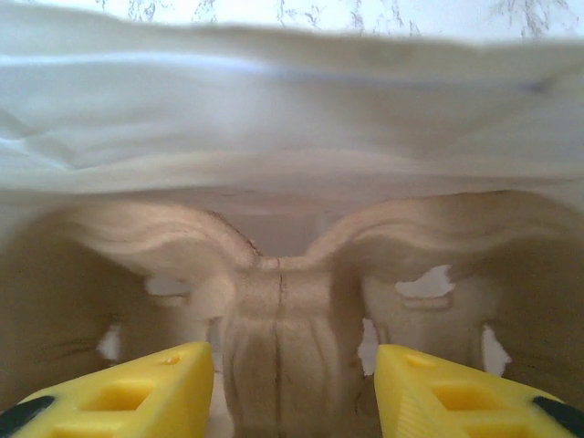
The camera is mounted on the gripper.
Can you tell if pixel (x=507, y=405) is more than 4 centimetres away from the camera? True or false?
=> true
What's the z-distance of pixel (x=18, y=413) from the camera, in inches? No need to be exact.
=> ~2 inches
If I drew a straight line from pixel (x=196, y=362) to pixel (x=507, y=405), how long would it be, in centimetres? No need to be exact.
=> ~6 centimetres
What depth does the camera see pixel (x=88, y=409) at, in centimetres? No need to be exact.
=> ~6 centimetres
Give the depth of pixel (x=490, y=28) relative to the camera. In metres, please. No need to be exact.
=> ~0.34 metres
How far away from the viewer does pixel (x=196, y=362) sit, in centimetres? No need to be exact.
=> ~8 centimetres
